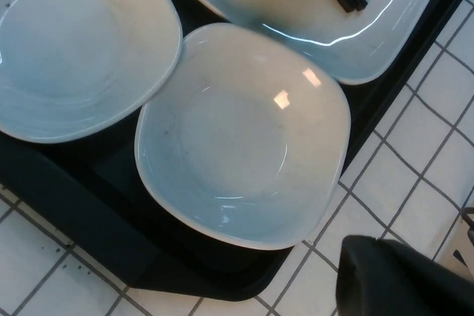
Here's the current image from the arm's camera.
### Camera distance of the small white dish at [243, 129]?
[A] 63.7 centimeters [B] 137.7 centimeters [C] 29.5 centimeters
C

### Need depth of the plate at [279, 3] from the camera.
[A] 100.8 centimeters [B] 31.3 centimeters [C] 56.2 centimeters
B

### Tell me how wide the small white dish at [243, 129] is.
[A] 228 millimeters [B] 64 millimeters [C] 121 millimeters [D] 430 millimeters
C

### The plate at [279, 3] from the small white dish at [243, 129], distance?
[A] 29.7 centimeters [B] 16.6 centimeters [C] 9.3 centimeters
C

